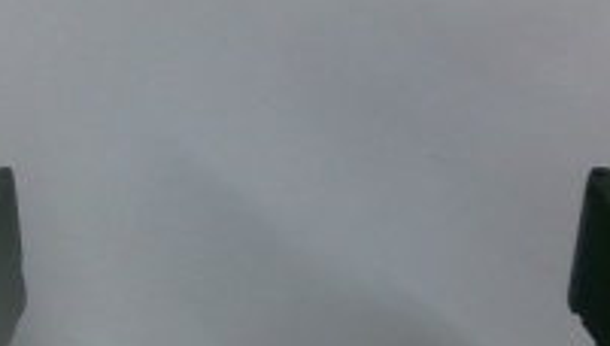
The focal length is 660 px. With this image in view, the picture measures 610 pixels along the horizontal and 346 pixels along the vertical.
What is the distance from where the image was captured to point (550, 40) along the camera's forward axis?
17.9 cm

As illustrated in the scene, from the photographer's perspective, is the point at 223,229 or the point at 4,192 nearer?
the point at 4,192

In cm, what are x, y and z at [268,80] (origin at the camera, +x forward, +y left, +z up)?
(17.3, 1.0, 2.4)

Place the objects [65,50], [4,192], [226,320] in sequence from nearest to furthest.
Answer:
[4,192], [226,320], [65,50]

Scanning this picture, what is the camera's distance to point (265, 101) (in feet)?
0.56

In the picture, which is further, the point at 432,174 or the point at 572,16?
the point at 572,16

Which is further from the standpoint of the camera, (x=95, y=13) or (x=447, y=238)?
(x=95, y=13)

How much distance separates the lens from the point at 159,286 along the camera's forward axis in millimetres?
147

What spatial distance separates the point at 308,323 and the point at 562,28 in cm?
10.4

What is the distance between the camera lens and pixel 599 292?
0.10 metres

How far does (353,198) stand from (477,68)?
0.05 meters

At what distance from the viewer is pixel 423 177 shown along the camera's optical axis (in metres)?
0.16

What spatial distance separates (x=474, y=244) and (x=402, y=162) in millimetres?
26

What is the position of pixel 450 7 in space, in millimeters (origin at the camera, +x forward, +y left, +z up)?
(184, -39, 45)

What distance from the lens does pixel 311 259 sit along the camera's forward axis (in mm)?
151

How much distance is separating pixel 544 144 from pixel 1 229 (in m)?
0.13

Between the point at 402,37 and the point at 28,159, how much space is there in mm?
103

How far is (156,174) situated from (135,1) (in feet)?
0.19

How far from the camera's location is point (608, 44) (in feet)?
0.59

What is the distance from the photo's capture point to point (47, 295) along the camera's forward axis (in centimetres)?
14.6

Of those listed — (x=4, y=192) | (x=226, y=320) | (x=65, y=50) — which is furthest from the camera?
(x=65, y=50)

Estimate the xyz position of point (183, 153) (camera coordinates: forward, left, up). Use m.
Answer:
(0.163, 0.031, 0.005)

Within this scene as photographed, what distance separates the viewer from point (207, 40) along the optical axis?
179 mm
